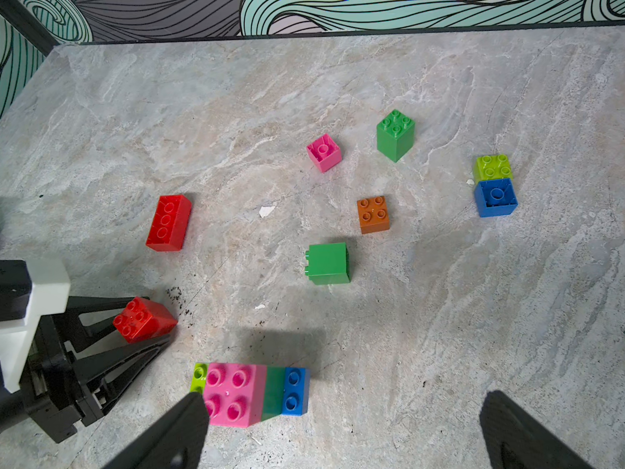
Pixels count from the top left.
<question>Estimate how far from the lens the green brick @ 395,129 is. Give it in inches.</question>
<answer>Its depth is about 13 in.</answer>
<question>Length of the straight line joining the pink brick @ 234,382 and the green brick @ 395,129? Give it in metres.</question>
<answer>Around 0.29 m.</answer>
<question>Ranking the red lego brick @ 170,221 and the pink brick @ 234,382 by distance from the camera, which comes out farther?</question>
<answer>The red lego brick is further.</answer>
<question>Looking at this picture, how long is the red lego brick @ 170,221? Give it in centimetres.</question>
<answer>That's around 7 cm.</answer>
